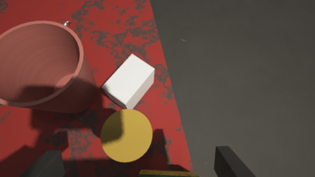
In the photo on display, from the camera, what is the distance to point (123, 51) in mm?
233

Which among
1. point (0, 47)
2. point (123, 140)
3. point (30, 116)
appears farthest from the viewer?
point (30, 116)

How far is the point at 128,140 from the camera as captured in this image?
10.8cm

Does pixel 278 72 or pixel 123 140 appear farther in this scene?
pixel 278 72

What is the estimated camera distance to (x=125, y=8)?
0.26 m

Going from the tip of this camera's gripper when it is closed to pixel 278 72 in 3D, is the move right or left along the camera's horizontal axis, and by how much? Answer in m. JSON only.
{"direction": "right", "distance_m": 0.187}

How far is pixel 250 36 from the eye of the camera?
25.7 centimetres

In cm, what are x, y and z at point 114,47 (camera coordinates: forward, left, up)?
(23.5, 6.2, 5.9)

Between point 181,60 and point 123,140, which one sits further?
point 181,60

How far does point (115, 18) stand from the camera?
9.95 inches

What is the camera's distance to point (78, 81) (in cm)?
13.6

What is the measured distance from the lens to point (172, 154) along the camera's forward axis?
0.19 m

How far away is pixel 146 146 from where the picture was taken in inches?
4.24

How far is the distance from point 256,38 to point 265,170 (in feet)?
0.62

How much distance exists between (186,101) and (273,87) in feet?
0.42

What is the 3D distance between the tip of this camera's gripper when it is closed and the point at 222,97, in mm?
155

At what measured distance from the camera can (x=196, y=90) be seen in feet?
0.72

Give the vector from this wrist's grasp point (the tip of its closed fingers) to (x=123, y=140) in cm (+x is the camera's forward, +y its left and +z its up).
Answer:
(0.5, 1.2, 1.1)

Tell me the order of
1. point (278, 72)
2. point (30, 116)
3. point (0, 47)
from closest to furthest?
point (0, 47) < point (30, 116) < point (278, 72)

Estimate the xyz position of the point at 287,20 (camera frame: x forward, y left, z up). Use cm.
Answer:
(27.2, -21.7, 11.3)

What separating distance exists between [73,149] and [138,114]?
0.392ft

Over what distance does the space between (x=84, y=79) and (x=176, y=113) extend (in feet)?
0.38

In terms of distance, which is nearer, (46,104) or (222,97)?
(46,104)

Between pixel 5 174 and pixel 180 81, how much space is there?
8.83 inches

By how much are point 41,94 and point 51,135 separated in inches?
1.91

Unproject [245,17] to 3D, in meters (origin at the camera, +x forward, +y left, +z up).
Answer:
(0.270, -0.147, 0.119)
